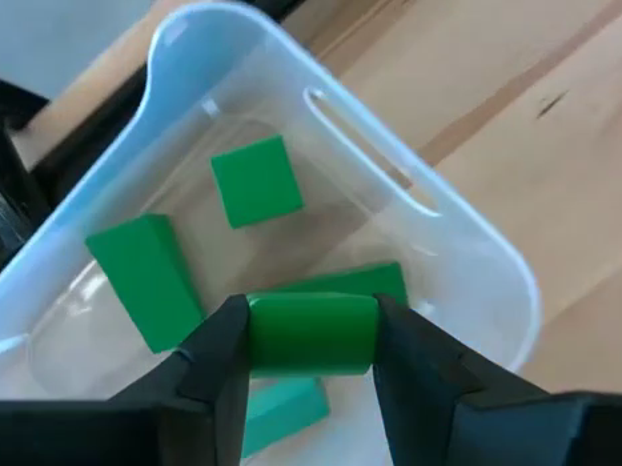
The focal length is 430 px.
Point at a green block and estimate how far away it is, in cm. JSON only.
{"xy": [311, 332], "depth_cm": 9.4}
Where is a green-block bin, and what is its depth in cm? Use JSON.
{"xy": [468, 240], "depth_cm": 19.7}
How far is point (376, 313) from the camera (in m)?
0.10
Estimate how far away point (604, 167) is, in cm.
19.0
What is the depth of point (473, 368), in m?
0.07
